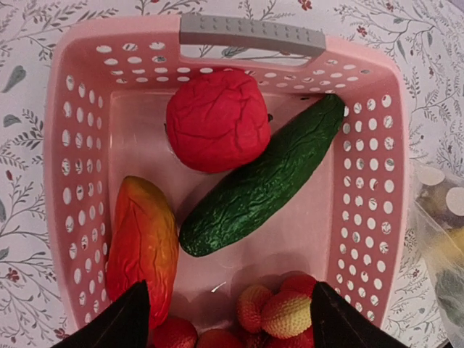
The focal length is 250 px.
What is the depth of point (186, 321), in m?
0.17
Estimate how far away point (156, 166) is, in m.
0.18
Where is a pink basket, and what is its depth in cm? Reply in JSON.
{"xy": [118, 69], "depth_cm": 13.8}
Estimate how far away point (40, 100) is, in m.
0.16
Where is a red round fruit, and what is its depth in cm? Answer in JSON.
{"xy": [218, 130], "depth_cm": 13.2}
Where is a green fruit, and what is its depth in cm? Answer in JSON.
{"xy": [245, 199], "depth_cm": 15.8}
